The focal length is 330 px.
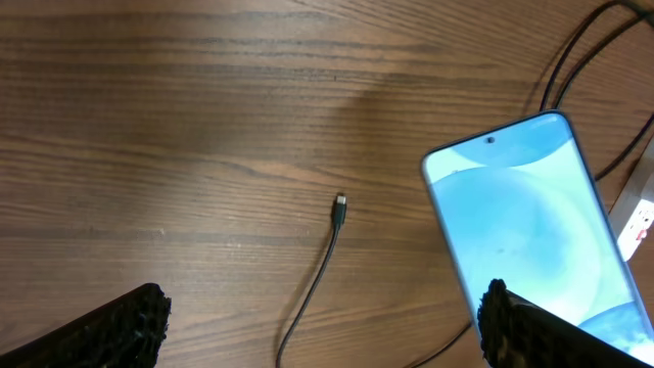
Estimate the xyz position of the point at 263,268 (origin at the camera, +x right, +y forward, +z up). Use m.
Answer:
(-0.063, 0.322, -0.081)

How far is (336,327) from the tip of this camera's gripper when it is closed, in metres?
0.321

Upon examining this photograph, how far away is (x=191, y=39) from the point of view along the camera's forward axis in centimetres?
22.7

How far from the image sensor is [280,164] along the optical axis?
28.4 centimetres

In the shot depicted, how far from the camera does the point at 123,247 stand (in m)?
0.272

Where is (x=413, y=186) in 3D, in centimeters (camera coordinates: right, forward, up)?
(8.6, 33.6, -0.2)

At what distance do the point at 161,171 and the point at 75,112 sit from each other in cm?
6.7

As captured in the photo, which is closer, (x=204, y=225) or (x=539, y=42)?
(x=204, y=225)

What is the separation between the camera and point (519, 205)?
16.8cm

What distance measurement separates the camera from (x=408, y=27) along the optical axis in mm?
268

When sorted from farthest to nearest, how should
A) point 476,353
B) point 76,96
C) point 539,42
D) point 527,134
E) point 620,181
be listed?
1. point 476,353
2. point 620,181
3. point 539,42
4. point 76,96
5. point 527,134

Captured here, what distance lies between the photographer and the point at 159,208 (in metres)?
0.268

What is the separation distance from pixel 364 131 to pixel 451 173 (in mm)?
131

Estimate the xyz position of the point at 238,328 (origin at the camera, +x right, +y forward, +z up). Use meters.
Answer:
(-0.093, 0.345, -0.150)

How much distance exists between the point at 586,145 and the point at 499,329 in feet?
1.336

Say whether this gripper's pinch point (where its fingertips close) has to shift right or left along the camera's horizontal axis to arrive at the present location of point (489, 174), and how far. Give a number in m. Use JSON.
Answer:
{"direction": "right", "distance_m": 0.084}

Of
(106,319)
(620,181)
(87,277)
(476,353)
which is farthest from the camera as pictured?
(476,353)

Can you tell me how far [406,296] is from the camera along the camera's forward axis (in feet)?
1.318

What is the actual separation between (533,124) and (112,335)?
7.35 inches

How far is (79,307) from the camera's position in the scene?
28.2cm

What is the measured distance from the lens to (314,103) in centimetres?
27.1

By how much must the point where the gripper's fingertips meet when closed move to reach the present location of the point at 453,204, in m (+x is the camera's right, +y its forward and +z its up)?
(0.068, 0.081, 0.023)

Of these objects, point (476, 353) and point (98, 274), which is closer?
point (98, 274)

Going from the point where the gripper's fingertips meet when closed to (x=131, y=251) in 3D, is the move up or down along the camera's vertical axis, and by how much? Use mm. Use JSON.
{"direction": "down", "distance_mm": 23}

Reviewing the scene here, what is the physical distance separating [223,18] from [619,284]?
279 millimetres

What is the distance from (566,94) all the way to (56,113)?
0.455 m

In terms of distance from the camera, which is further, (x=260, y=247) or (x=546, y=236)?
(x=260, y=247)
